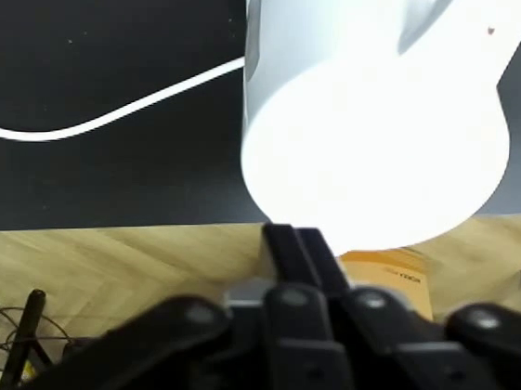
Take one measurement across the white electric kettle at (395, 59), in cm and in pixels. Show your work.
True size: about 12.7 cm
Edges: (245, 56), (509, 62)
Size in the image = sqrt((509 - 245)^2 + (62 - 56)^2) = 264 px
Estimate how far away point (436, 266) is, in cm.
182.9
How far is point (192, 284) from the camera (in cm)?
203.9
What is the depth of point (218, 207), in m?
0.633
